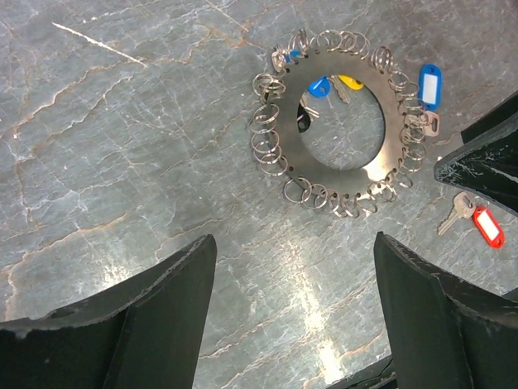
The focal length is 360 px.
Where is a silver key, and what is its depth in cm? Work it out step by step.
Location: (341, 90)
Edge pixels: (332, 75), (348, 103)
Span in the image = √((348 - 332)² + (103 - 75)²) = 32 px
Actual span ≈ 2.9 cm
Depth = focal length × actual span / span in the image = 360 × 2.9 / 32 = 32.6 cm
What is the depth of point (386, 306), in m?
0.134
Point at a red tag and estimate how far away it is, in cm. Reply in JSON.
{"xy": [485, 221], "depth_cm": 35.7}
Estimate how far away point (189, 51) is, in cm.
28.7
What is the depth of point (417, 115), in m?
0.346
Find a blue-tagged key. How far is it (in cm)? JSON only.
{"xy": [431, 74], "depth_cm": 35.4}
